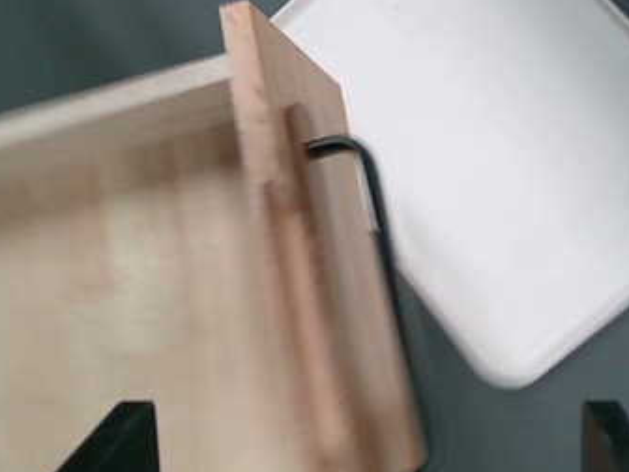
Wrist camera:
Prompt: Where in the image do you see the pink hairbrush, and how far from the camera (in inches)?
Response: I don't see a pink hairbrush.

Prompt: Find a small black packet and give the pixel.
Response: I don't see any small black packet in this image.

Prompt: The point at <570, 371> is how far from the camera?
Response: Estimated at 22.1 inches.

